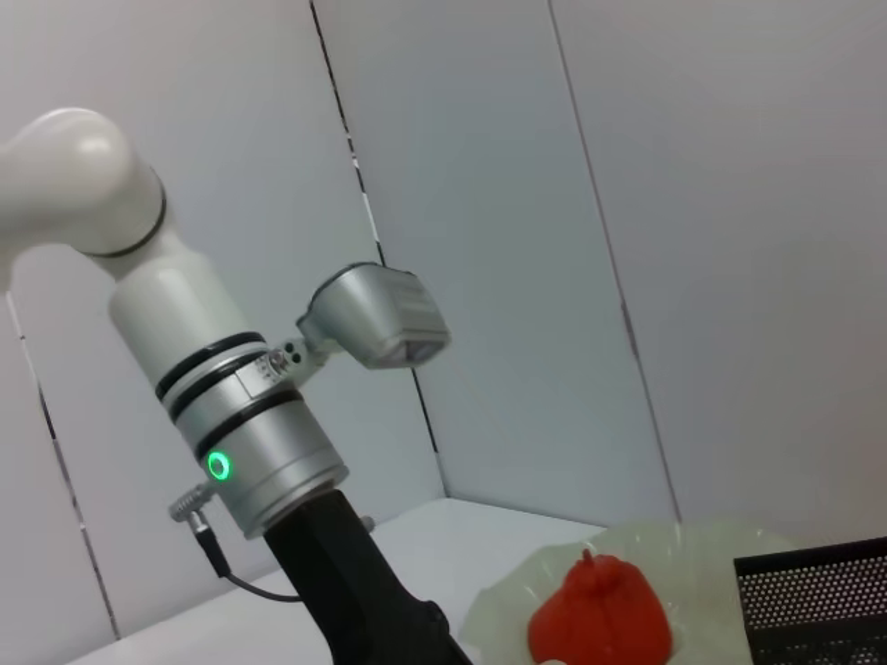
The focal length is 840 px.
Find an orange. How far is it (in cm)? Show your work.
Pixel: (599, 621)
Opposite edges: (539, 606), (661, 606)
Span in the image = 661 - 539 = 122 px
Real span ≈ 7.6 cm
Depth = focal length · real span / span in the image = 840 · 7.6 / 122 = 52.3 cm
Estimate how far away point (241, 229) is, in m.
0.949
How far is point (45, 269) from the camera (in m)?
0.861
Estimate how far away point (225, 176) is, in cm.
94.4
